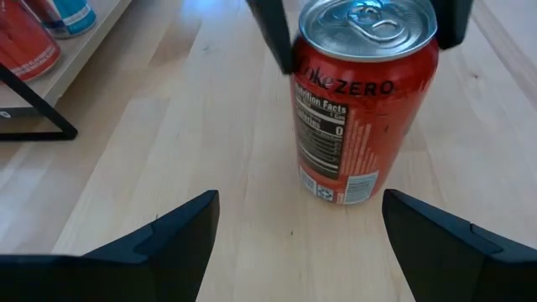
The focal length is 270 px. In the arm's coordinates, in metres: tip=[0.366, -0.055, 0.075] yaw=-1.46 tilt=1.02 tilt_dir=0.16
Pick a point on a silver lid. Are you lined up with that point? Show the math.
Silver lid: at (362, 30)
Going straight down, the gripper lands at: (299, 263)
Offset right in the picture: about 0.031 m
Offset up in the picture: about 0.053 m
Picture right, in the arm's axes = (cos(yaw), sin(yaw)) = (cos(-1.46), sin(-1.46)) = (0.111, -0.994)
Picture up, in the arm's axes = (-sin(yaw), cos(yaw)) = (0.994, 0.111)
Move = offset right * picture right + offset up * picture up = 0.031 * (0.111, -0.994) + 0.053 * (0.994, 0.111) = (0.056, -0.025) m
New position = tip + move = (0.366, -0.055) + (0.056, -0.025) = (0.422, -0.080) m
Distance to move = sqrt(0.056^2 + (-0.025)^2) = 0.061 m
Lined up (within 0.02 m)? 0.061 >= 0.02, so no
